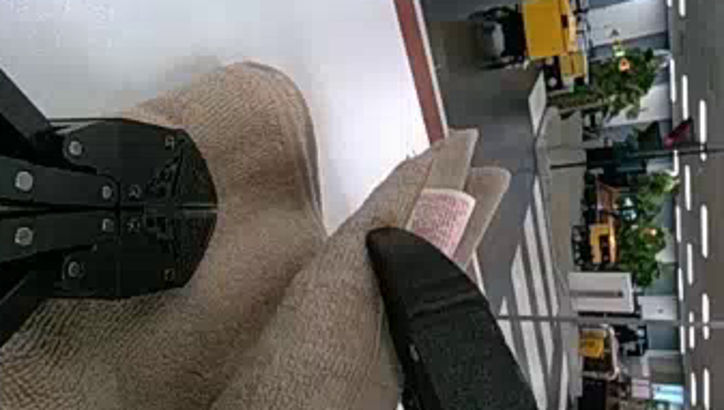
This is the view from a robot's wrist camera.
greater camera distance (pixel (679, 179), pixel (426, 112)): pixel (679, 179)
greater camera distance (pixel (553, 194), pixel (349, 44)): pixel (553, 194)
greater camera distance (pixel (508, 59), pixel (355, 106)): pixel (508, 59)
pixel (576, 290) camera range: 724 cm
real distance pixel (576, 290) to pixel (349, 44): 782 cm
